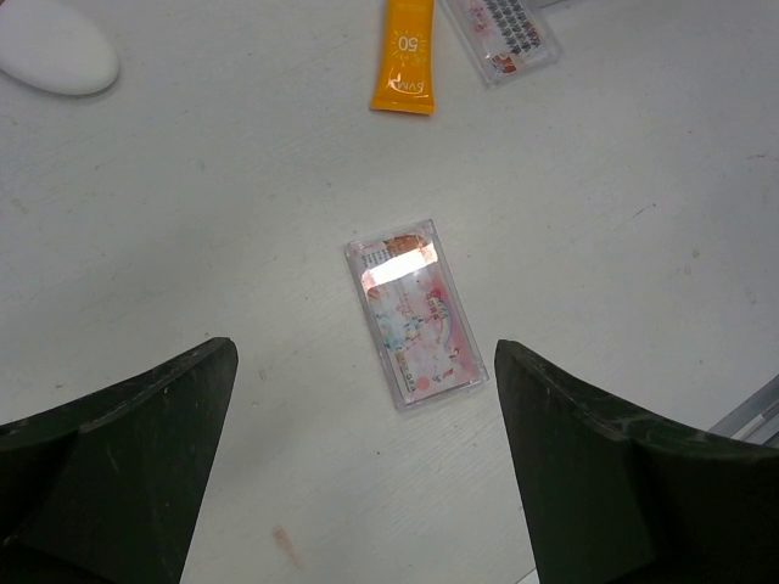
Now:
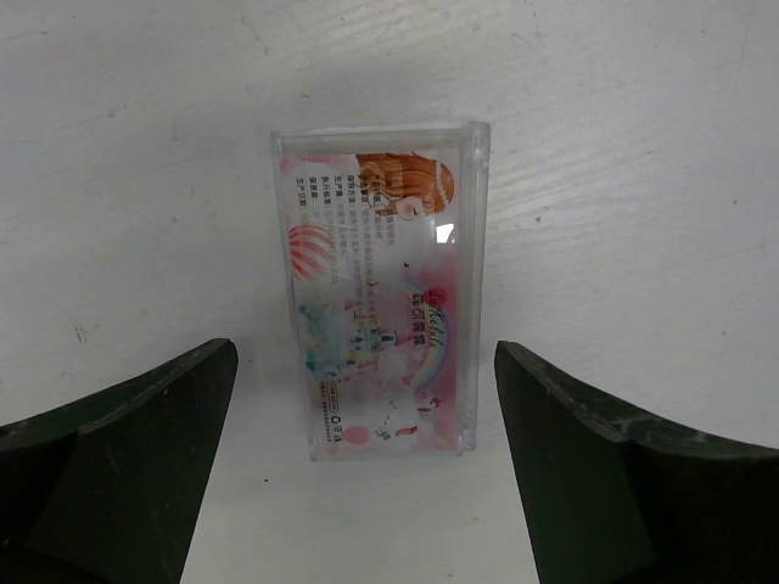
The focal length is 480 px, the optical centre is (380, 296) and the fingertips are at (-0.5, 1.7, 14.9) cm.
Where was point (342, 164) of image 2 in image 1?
[378, 246]
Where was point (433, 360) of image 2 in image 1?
[446, 326]
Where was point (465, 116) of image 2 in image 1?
[420, 218]
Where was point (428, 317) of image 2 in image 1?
[436, 303]
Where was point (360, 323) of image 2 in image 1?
[406, 315]
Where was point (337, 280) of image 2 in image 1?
[389, 296]
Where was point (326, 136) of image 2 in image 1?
[368, 237]
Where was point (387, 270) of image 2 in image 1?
[410, 286]
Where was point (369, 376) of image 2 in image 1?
[418, 344]
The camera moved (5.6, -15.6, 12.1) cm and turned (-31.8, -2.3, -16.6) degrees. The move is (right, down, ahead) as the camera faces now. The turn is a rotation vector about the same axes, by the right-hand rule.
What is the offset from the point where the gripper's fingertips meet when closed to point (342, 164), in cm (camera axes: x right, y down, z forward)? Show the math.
In image 1: (378, 246)
Lens distortion: small
Without the rotation = (378, 246) rotated by (31.8, 2.3, 16.6) degrees = (464, -66)
Shift in y = -66 - 164 = -230 px
Pixels from centre = -66 - 296 = -362 px
Depth = (focal length * move down - pixels from centre * move ahead) / shift = (480 * (-15.6) - (-362) * 12.1) / (-230) = (-7488 - (-4380.2)) / (-230) = -3107.8 / (-230) = 13.5 cm
Right of the camera = (x - centre x) * depth / focal length = (342 - 380) * 13.5 / 480 = -1.1 cm
Down from the camera = (y - centre y) * depth / focal length = (164 - 296) * 13.5 / 480 = -3.7 cm
From the fingertips = (right, down, depth) - fingertips = (-1.1, -3.7, 13.5) - (-0.5, 1.7, 14.9) = (-0.6, -5.4, -1.4) cm
If I closed now, would that point be between the fingertips? no
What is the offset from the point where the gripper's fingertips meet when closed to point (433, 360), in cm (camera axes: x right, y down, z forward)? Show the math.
In image 1: (446, 326)
Lens distortion: small
Without the rotation = (446, 326) rotated by (31.8, 2.3, 16.6) degrees = (505, 67)
Shift in y = 67 - 360 = -293 px
Pixels from centre = 67 - 296 = -229 px
Depth = (focal length * move down - pixels from centre * move ahead) / shift = (480 * (-15.6) - (-229) * 12.1) / (-293) = (-7488 - (-2770.9)) / (-293) = -4717.1 / (-293) = 16.1 cm
Right of the camera = (x - centre x) * depth / focal length = (433 - 380) * 16.1 / 480 = 1.8 cm
Down from the camera = (y - centre y) * depth / focal length = (360 - 296) * 16.1 / 480 = 2.1 cm
From the fingertips = (right, down, depth) - fingertips = (1.8, 2.1, 16.1) - (-0.5, 1.7, 14.9) = (2.3, 0.4, 1.2) cm
If I closed now, would that point be between the fingertips? maybe
